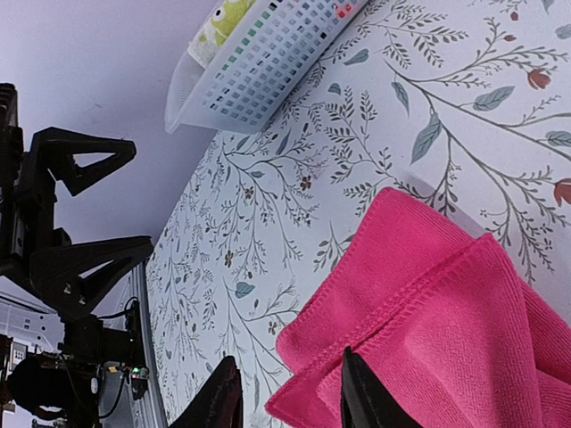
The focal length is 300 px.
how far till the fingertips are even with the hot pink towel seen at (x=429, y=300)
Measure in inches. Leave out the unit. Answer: 1.3
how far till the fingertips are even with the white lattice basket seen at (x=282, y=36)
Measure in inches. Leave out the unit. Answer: 9.7
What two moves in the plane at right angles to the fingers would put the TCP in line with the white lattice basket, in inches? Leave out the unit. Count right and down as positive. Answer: -0.2, -5.1
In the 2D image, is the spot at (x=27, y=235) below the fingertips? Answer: no
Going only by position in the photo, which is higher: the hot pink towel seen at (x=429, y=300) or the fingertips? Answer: the hot pink towel seen at (x=429, y=300)
